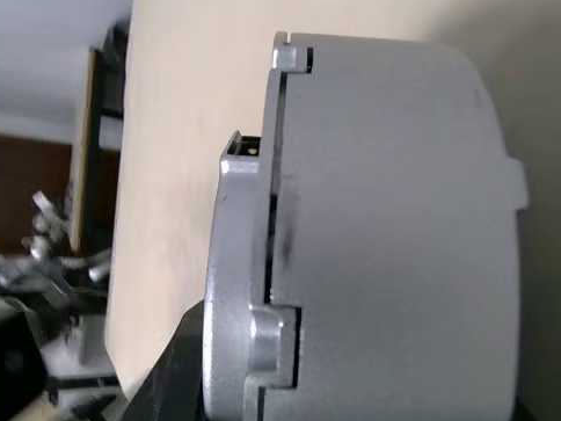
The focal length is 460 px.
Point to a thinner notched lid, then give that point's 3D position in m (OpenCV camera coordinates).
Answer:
(240, 261), at (-0.005, 0.007, 0.062)

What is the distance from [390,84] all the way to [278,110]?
1.7 cm

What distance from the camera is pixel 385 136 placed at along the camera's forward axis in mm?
61

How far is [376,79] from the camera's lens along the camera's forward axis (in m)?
0.067

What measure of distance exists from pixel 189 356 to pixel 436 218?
4.3cm

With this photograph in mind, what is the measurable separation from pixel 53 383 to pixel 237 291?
0.493 feet

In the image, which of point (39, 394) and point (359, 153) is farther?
point (39, 394)

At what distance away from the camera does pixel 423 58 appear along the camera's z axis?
0.071 meters

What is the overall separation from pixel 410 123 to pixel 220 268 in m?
0.032

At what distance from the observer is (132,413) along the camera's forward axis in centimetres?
6.4

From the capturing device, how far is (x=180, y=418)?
0.204ft

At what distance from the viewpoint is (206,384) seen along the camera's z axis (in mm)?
61

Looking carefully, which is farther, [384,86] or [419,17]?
[419,17]

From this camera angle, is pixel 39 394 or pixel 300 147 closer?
pixel 300 147

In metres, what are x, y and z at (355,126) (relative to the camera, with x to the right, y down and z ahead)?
(0.010, -0.011, 0.062)

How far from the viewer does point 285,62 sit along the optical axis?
0.069 meters

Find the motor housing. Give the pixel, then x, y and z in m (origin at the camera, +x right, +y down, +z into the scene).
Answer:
(392, 261), at (0.014, 0.006, 0.056)

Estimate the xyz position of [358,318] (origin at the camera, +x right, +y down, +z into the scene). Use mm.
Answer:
(9, 13, 55)

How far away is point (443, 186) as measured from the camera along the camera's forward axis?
0.191ft
